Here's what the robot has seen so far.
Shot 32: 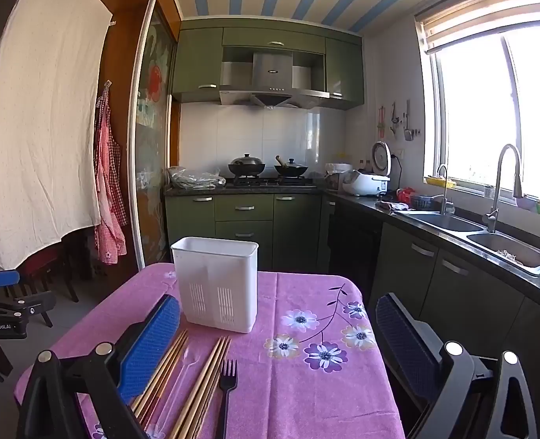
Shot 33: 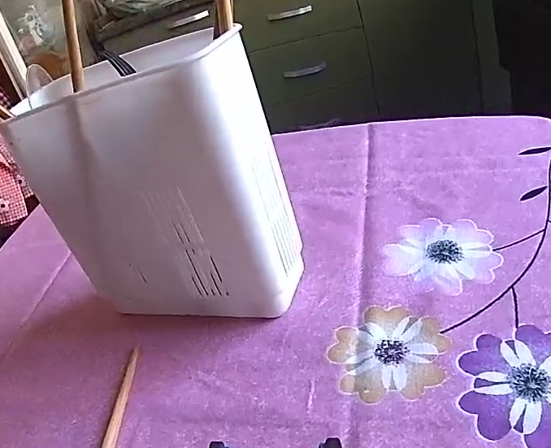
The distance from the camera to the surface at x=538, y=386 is 0.7 feet.
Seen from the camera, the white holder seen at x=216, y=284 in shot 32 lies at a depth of 1.3 feet.
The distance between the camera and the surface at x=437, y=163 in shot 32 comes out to 4.6 feet.
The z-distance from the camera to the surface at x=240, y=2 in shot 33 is 5.3 feet.
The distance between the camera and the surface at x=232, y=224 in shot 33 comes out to 0.8 feet.
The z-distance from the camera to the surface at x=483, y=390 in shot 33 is 0.7 feet.
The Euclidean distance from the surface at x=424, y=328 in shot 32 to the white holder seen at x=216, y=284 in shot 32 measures 1.1 feet.
